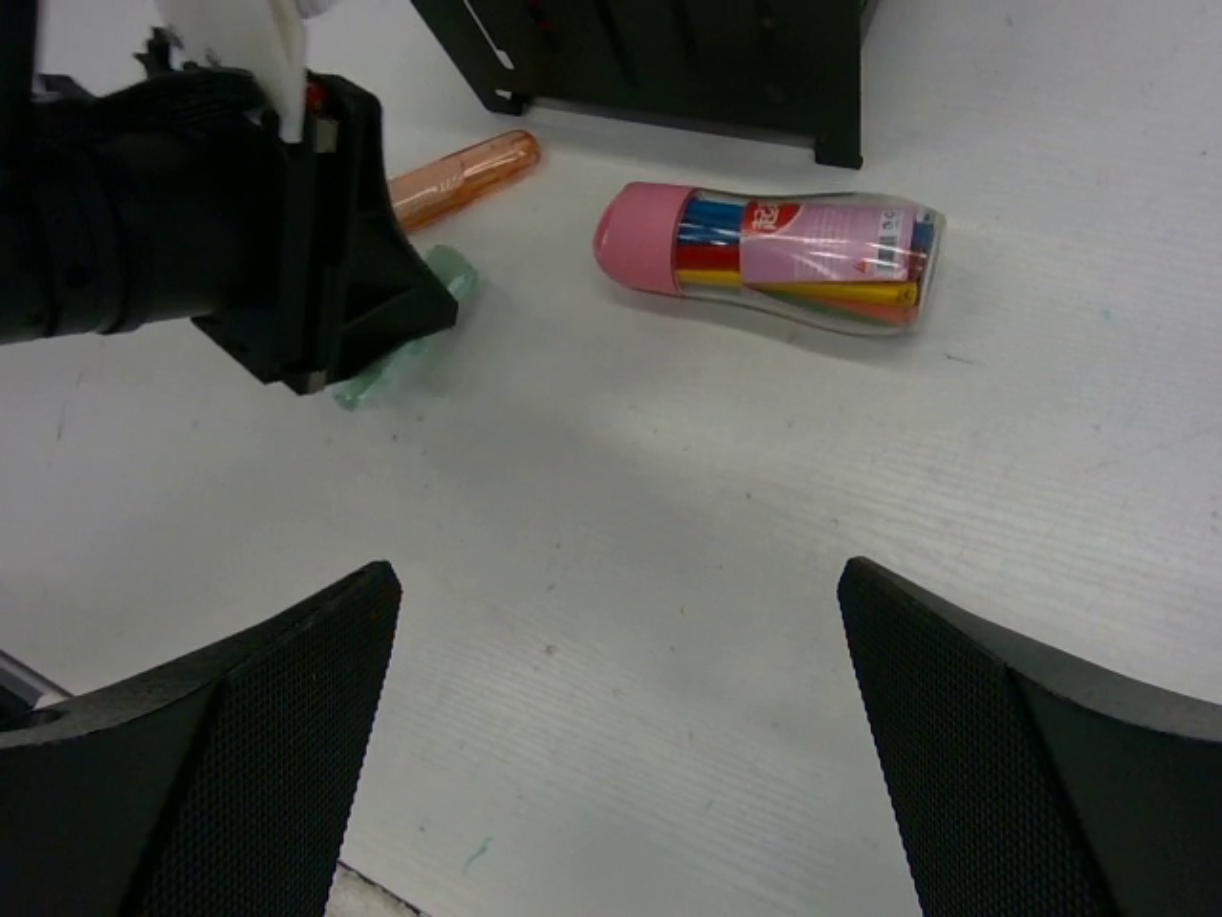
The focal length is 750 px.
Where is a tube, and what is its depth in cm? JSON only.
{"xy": [774, 249], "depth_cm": 26.9}
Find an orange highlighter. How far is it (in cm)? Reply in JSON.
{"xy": [459, 172], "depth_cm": 35.5}
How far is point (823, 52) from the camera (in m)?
0.252
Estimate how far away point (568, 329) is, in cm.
33.4
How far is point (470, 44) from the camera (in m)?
0.323
